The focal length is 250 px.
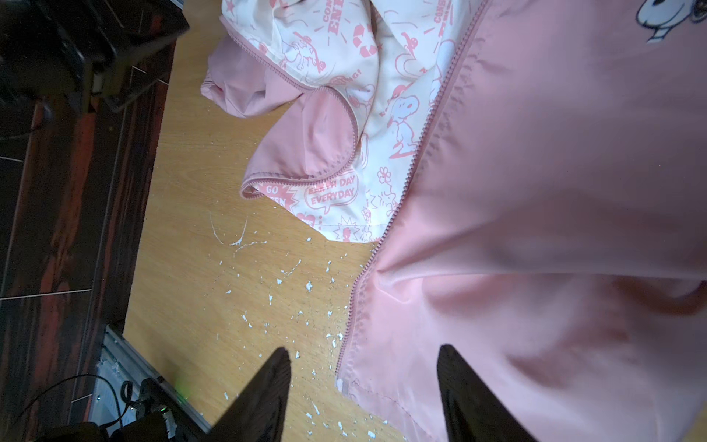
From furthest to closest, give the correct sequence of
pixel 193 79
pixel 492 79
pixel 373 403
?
pixel 193 79 > pixel 373 403 > pixel 492 79

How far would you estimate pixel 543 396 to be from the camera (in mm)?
139

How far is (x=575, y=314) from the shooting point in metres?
0.137

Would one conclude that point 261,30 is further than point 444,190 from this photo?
Yes

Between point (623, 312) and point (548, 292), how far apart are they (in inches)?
1.23

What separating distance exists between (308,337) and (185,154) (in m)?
0.405

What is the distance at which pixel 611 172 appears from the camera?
0.135m

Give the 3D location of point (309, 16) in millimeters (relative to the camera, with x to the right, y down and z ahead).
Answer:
(-53, -199, 258)

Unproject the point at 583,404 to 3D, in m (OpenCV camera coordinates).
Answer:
(0.117, 0.091, 0.129)

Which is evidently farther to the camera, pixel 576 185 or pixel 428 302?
pixel 428 302

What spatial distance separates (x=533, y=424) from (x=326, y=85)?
12.19 inches

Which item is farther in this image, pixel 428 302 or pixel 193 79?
pixel 193 79

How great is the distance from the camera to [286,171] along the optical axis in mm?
293

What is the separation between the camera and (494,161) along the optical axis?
172 millimetres

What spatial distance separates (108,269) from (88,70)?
0.547 meters

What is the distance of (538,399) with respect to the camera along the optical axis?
140mm

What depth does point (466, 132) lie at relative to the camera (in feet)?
0.600

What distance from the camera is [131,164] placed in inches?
21.82

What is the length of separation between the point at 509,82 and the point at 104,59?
299 millimetres

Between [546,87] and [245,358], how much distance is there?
421mm

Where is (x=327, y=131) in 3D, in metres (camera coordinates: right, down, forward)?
(-0.036, -0.090, 0.273)

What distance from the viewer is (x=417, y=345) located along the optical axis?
0.217 m

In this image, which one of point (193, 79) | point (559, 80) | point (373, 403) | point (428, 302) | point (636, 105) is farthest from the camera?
point (193, 79)
